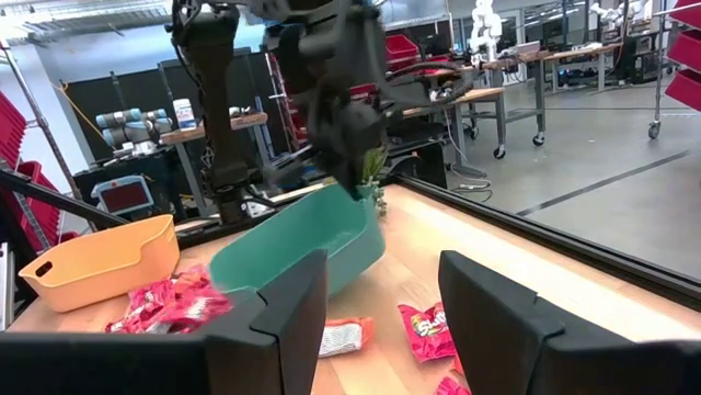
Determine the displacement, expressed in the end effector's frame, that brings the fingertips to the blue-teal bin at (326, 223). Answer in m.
0.05 meters to the left / 0.16 meters down / 0.38 meters forward.
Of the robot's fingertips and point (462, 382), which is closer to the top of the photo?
The robot's fingertips.
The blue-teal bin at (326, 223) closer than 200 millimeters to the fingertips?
No.
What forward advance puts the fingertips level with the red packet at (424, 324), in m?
Roughly 0.18 meters.
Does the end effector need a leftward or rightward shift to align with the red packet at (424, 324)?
Right.
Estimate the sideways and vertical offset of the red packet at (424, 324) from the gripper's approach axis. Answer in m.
0.06 meters to the right / 0.17 meters down.
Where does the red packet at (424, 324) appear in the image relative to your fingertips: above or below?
Below.
